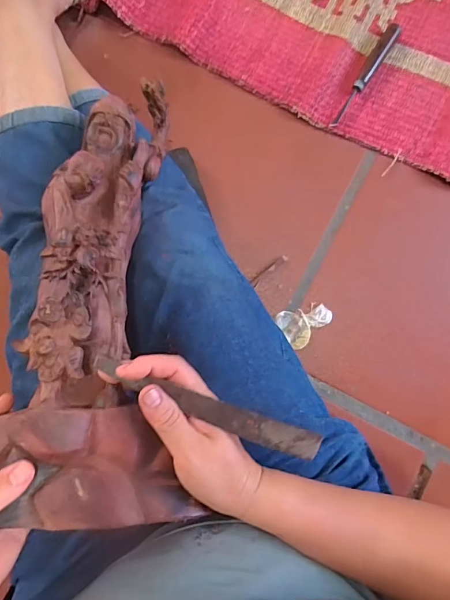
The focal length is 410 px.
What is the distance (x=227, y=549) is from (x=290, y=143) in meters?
0.509

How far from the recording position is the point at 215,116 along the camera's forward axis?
59.4cm

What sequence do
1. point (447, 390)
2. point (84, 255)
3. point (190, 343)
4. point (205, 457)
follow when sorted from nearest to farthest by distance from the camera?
1. point (205, 457)
2. point (84, 255)
3. point (190, 343)
4. point (447, 390)

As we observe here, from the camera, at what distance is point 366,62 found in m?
0.590

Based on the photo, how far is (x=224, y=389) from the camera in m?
0.382

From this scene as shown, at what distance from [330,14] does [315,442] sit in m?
0.618

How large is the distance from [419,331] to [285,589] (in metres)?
0.411

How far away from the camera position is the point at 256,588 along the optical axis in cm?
28.2

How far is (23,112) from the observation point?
1.482 ft

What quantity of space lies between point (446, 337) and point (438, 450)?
6.18 inches

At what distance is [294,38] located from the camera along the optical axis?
597 mm

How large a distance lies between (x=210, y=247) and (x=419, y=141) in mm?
359

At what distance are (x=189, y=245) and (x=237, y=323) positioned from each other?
10.2cm

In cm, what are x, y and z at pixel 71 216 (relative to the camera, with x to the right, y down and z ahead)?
(-14.0, -7.6, 37.0)

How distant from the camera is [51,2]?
1.627 feet

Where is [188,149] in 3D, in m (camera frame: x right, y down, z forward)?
(-0.052, -0.219, 0.589)

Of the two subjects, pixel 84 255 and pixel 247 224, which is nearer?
pixel 84 255

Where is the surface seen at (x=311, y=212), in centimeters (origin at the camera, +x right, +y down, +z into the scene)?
(12.5, -12.7, 58.9)

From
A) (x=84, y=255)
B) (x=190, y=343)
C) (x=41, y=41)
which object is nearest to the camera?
(x=84, y=255)

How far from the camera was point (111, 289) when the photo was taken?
33.7 centimetres

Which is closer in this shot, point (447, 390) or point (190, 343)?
point (190, 343)

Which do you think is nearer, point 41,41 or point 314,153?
point 41,41

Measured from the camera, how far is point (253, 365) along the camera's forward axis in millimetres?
398
